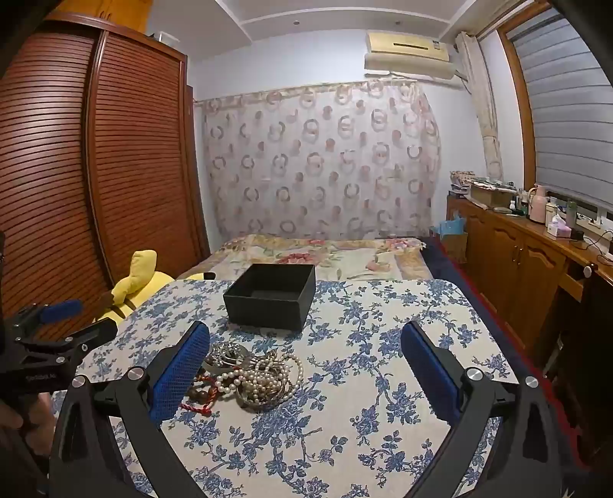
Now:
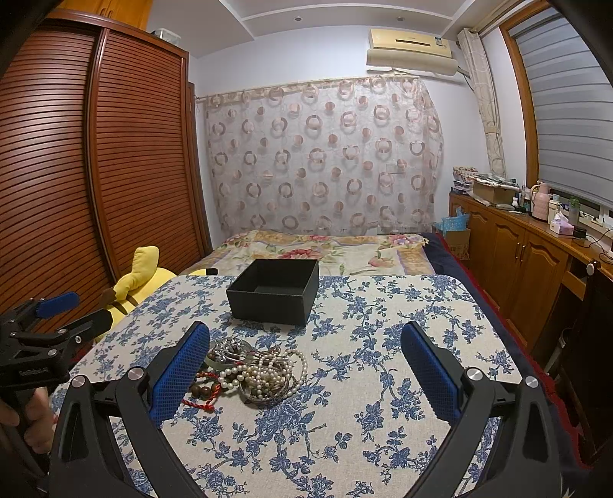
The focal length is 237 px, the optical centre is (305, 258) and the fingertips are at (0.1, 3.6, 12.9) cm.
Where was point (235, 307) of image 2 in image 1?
[232, 311]
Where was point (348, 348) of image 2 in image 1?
[344, 352]
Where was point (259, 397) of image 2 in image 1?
[255, 401]
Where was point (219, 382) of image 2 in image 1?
[216, 386]
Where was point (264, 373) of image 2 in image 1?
[261, 378]
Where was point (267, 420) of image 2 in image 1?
[263, 423]
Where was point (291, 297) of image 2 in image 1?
[287, 302]
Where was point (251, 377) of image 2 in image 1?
[247, 382]
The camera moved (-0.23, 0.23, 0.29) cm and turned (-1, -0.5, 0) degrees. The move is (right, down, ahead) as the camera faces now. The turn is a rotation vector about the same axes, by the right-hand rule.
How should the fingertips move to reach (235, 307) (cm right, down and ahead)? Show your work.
Match in image 1: (232, 311)
Lens distortion: small
With the camera's turn undone = (232, 311) rotated by (1, 0.5, 0) degrees = (235, 307)
Parallax in x = 235 - 235 = 0 px, too small to triangulate
Depth ≈ 36.9 cm
Right of the camera ≈ -11.4 cm
Down from the camera ≈ 7.9 cm
From the fingertips = (right, down, depth) - fingertips = (-11.4, 7.9, 36.9) - (0.1, 3.6, 12.9) = (-11.5, 4.3, 24.0) cm
Between the fingers? no
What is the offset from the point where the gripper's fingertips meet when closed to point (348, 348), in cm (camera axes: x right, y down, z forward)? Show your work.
Match in image 1: (344, 352)
Lens distortion: small
With the camera's turn undone = (344, 352) rotated by (1, 0.5, 0) degrees = (346, 347)
Parallax in x = 346 - 348 = -2 px, too small to triangulate
Depth ≈ 30.2 cm
Right of the camera ≈ 5.8 cm
Down from the camera ≈ 12.2 cm
From the fingertips = (right, down, depth) - fingertips = (5.8, 12.2, 30.2) - (0.1, 3.6, 12.9) = (5.7, 8.6, 17.3) cm
Between the fingers? no
